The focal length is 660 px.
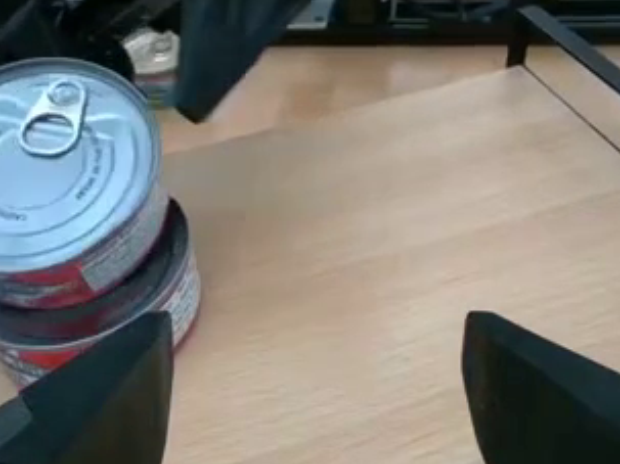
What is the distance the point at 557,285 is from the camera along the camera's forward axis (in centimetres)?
26.2

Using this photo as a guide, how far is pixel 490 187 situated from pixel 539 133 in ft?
0.153

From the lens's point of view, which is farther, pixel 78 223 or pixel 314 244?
pixel 314 244

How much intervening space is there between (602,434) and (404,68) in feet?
2.019

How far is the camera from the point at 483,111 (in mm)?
346

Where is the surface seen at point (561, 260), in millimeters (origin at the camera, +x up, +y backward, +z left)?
(-11, -271, -99)

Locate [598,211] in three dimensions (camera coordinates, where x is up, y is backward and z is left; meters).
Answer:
(0.009, -0.289, -0.120)

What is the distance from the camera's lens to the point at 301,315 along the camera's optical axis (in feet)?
0.842

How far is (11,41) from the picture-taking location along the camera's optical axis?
300 millimetres

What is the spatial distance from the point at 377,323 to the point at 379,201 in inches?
2.74

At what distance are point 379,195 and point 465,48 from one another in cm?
42.7

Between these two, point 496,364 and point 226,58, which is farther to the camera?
point 226,58

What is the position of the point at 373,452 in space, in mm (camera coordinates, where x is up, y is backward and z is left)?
(-71, -216, -20)

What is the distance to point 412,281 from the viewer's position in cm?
26.7

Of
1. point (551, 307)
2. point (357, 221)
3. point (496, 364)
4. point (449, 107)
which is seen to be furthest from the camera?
point (449, 107)

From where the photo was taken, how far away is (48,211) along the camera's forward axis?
188mm

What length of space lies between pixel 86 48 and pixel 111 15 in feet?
0.065

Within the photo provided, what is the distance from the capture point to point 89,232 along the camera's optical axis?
18.8 cm

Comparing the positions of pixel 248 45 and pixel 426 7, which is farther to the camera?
pixel 426 7

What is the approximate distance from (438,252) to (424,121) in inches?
3.64

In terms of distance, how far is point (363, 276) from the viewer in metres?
0.269

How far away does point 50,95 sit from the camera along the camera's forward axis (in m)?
0.210

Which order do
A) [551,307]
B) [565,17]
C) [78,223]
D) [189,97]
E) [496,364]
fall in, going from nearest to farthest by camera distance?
[496,364] → [78,223] → [189,97] → [551,307] → [565,17]
